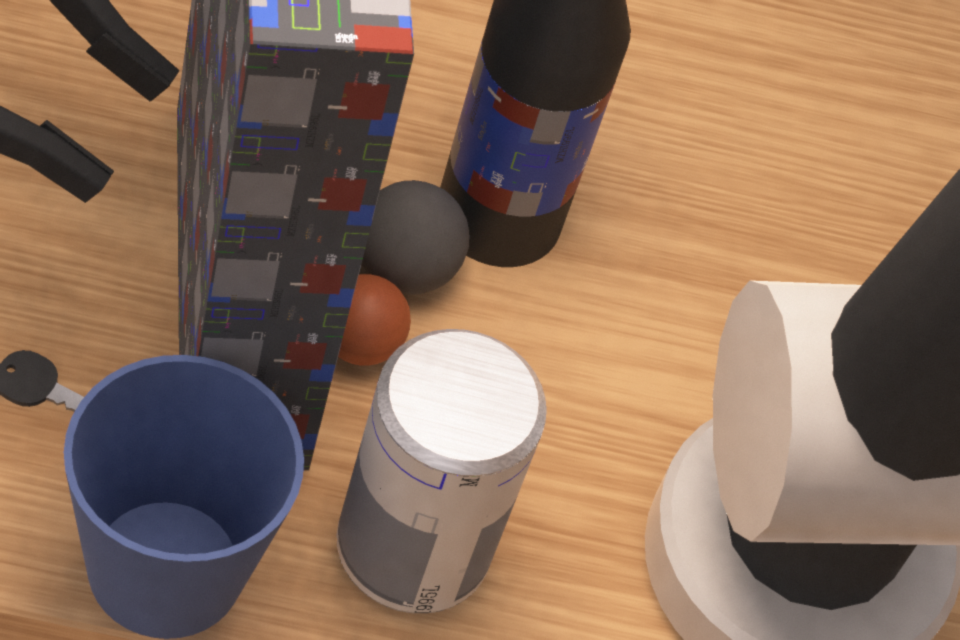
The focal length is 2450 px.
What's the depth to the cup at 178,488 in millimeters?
Approx. 1015 mm.
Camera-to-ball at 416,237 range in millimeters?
Approx. 1069 mm.
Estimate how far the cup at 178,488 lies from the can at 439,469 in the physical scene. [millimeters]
Approx. 145 mm.
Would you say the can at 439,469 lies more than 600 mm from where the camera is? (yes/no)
Yes.
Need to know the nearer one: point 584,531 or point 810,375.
Point 810,375.
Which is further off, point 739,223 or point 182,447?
Point 739,223.
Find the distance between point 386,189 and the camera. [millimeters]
Approx. 1085 mm.
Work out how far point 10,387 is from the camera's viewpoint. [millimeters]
Approx. 1040 mm.
